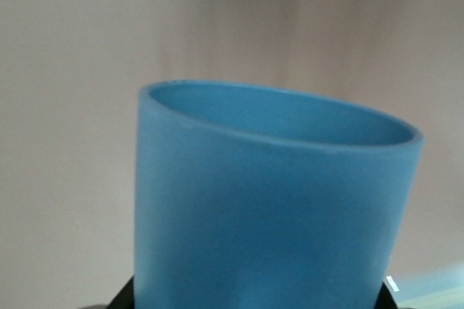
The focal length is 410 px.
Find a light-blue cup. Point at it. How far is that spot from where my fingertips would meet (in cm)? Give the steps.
Where the fingertips would meet: at (259, 275), depth ≈ 16.4 cm
Light-blue cup: at (273, 190), depth ≈ 8.3 cm
Ahead = object depth - fingertip depth = 8.3 - 16.4 = -8.1 cm
Right of the fingertips ≈ 0.8 cm
Down from the fingertips ≈ -4.8 cm
Distance = √(ahead² + right² + down²) = √((-8.1)² + 0.8² + (-4.8)²) = 9.4 cm
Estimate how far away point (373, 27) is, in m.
0.465
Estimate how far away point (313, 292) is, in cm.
9.5
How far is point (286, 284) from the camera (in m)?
0.092
